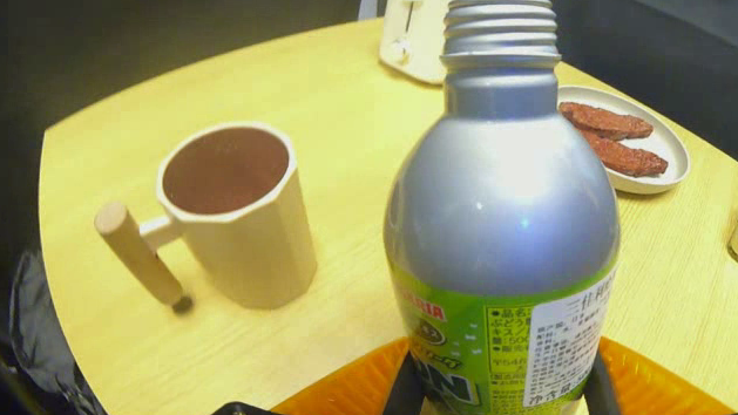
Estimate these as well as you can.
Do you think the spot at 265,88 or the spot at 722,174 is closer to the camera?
the spot at 722,174

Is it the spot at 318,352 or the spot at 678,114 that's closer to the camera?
the spot at 318,352

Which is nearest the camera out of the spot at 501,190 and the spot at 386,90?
the spot at 501,190

